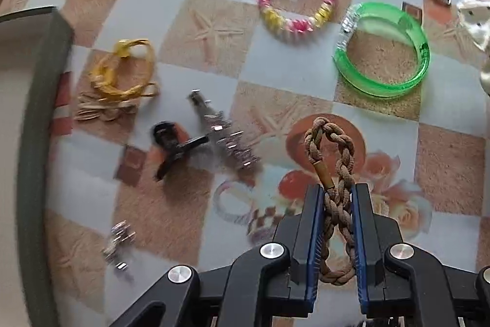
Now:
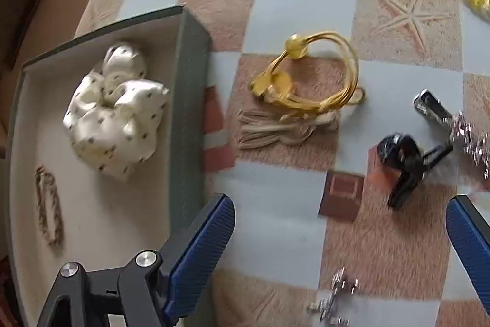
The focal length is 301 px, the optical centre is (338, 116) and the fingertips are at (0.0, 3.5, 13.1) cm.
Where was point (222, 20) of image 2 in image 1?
[85, 21]
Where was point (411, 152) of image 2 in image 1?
[170, 137]
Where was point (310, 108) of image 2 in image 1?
[116, 95]
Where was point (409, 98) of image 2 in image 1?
[189, 96]
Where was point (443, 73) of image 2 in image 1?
[222, 79]
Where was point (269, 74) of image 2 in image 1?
[100, 66]
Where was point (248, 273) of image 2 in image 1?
[69, 217]
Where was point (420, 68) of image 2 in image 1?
[203, 74]
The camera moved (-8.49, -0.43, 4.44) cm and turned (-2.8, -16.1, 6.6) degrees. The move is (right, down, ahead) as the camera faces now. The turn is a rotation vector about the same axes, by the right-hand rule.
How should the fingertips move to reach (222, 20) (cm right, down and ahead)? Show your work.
Match in image 1: (85, 21)
Lens distortion: too large to triangulate
Depth ~ 18.2 cm
Right of the camera ~ -7.7 cm
Down from the camera ~ -6.3 cm
From the fingertips = (right, down, depth) - fingertips = (-7.7, -6.3, 18.2) - (0.0, 3.5, 13.1) = (-7.7, -9.8, 5.1) cm
Between the fingers? no
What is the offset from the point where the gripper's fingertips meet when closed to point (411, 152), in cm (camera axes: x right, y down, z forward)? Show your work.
Match in image 1: (170, 137)
Lens distortion: too large to triangulate
Depth ~ 14.2 cm
Right of the camera = (x - centre x) * depth / focal length = (411 - 338) * 14.2 / 301 = 3.4 cm
Down from the camera = (y - centre y) * depth / focal length = (152 - 116) * 14.2 / 301 = 1.7 cm
From the fingertips = (right, down, depth) - fingertips = (3.4, 1.7, 14.2) - (0.0, 3.5, 13.1) = (3.4, -1.8, 1.1) cm
Between the fingers? no
